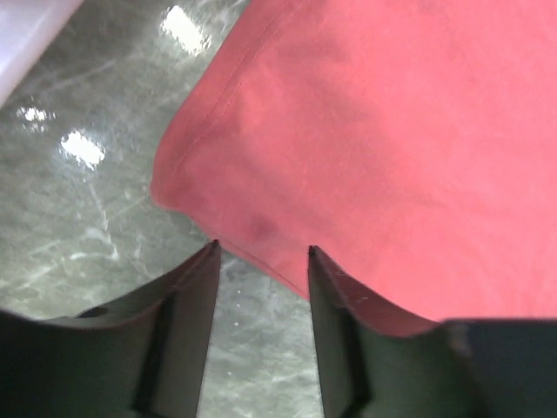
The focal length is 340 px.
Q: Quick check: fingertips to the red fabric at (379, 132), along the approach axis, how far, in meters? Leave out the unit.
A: 0.098
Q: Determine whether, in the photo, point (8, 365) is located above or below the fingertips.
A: below
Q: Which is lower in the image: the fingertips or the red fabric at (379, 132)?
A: the fingertips
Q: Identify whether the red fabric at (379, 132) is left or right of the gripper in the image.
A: right
